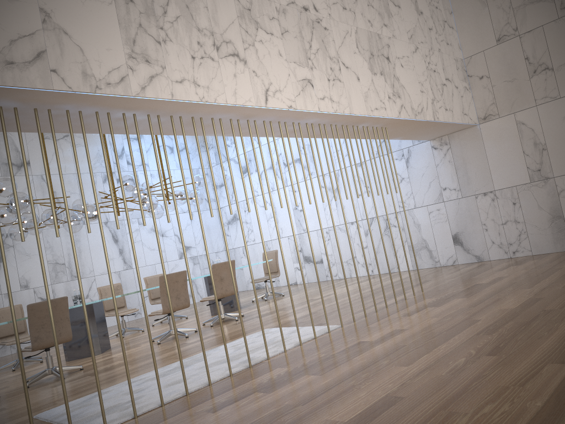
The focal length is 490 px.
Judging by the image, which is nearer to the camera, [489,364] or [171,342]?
[489,364]

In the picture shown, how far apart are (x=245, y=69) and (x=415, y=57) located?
380 centimetres

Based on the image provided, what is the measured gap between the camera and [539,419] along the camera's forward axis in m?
2.36

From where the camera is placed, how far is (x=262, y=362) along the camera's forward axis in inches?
186

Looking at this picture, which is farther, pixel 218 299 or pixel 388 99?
pixel 218 299

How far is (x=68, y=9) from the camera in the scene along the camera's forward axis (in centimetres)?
373

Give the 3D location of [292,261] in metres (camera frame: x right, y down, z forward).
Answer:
(0.25, 1.29, 12.62)

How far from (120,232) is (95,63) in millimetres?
9010

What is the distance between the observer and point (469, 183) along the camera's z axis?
922cm

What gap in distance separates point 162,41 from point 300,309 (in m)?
4.88

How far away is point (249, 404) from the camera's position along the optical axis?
351cm

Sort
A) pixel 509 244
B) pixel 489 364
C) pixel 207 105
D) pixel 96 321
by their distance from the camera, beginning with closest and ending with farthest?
pixel 489 364, pixel 207 105, pixel 96 321, pixel 509 244

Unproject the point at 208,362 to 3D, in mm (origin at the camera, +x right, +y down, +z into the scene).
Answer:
(-777, 1580, 5124)

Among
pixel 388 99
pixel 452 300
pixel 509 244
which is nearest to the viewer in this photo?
pixel 452 300

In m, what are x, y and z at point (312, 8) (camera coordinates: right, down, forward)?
(0.37, -2.49, 5.99)

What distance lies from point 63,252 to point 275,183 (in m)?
5.35

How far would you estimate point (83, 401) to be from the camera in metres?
4.60

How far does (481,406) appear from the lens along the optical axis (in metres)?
2.65

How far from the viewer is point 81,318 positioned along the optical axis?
24.6 ft

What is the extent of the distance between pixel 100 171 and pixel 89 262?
228 centimetres

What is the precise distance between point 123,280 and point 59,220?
5163mm

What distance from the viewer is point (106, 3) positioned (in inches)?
156

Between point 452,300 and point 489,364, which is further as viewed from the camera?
point 452,300
